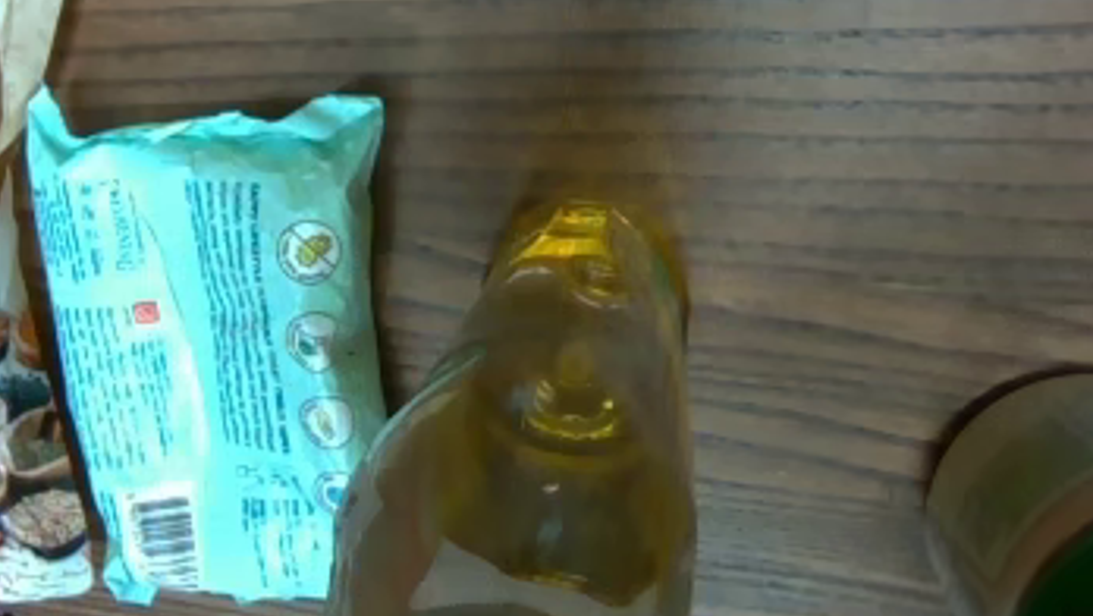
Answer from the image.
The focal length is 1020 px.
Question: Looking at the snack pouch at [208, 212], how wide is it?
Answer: around 0.069 m

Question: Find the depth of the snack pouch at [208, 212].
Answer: around 0.206 m

